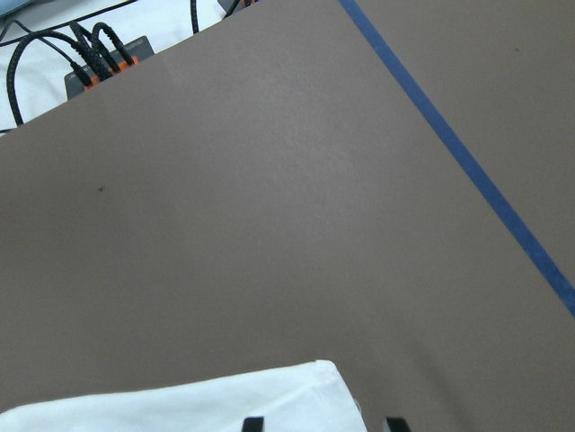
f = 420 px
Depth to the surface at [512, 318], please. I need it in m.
It's about 0.230 m away.
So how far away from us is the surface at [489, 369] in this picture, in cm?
Approximately 22.3 cm.
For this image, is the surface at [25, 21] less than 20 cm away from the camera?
No.
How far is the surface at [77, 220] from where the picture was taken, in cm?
Close to 27.4 cm.
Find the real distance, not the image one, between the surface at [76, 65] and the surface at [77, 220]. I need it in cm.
That's roughly 16.9 cm.
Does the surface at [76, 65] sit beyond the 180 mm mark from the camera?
Yes.
